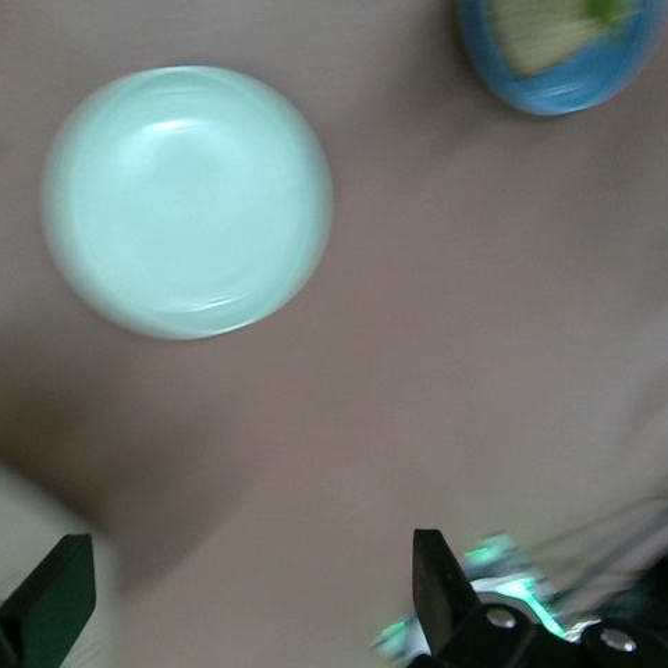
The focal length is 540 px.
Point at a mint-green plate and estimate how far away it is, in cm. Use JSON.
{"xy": [185, 188], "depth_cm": 42.1}
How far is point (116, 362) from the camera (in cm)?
45.0
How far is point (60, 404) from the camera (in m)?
0.446
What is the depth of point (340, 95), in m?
0.444
